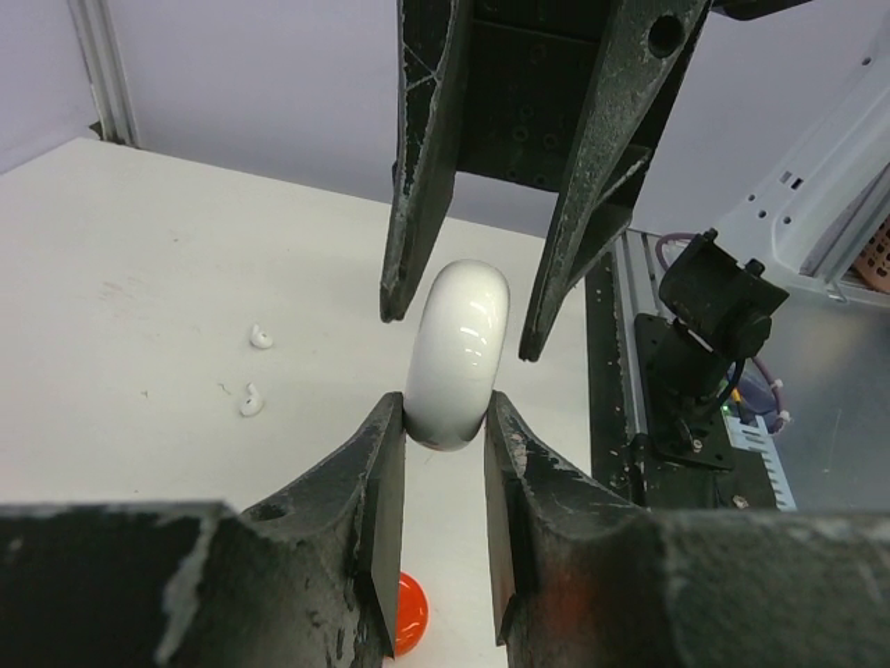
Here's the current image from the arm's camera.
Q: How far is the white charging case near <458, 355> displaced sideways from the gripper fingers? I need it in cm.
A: right 0.3 cm
